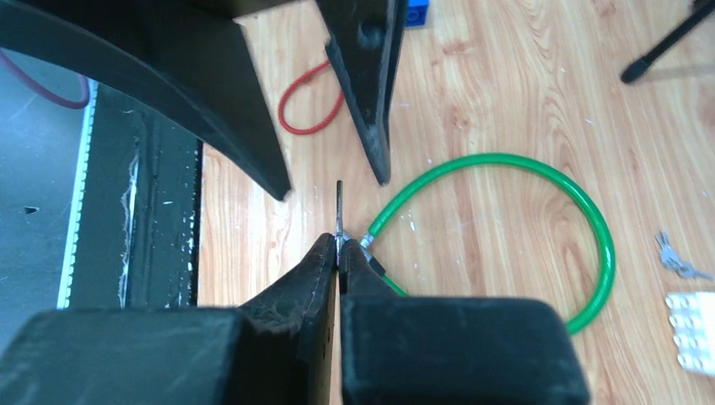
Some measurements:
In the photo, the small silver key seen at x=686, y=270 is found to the right of the gripper.
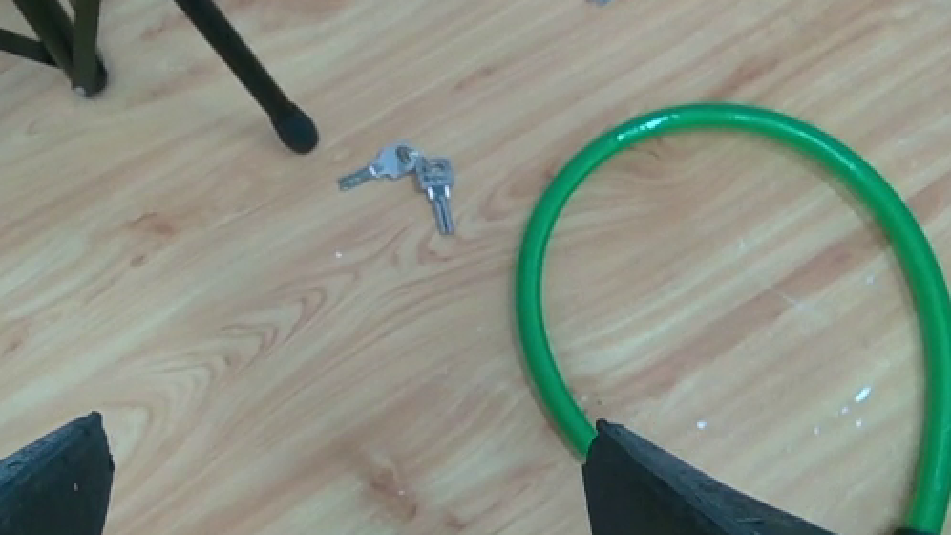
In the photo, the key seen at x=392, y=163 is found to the right of the gripper.
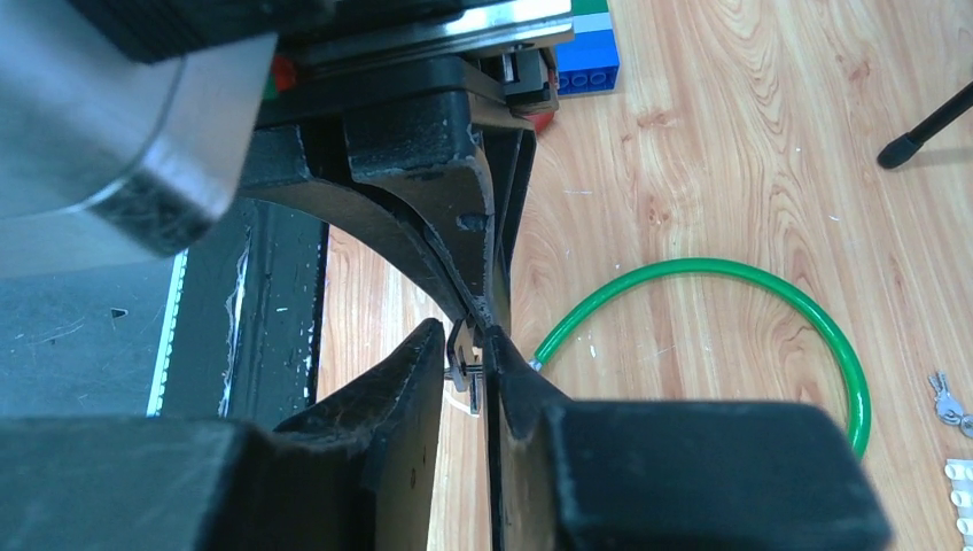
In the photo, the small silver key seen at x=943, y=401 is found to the right of the gripper.
